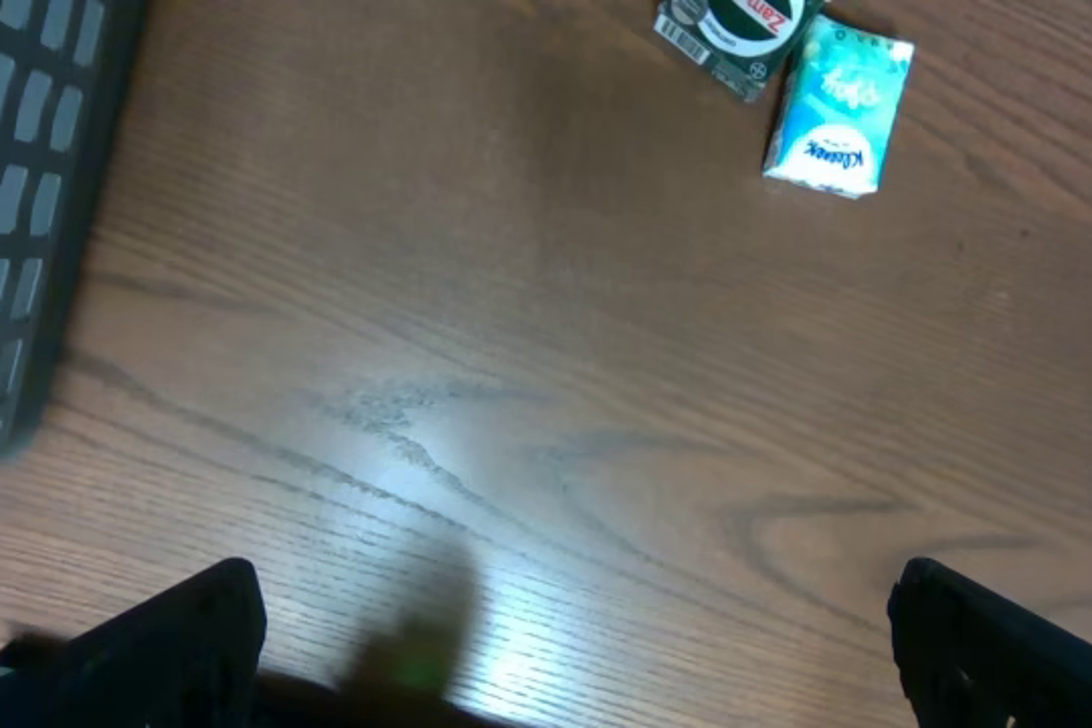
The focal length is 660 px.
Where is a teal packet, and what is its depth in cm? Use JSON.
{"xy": [852, 63], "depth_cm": 31.2}
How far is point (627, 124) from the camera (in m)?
0.337
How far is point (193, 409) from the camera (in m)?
0.332
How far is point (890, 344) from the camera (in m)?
0.365
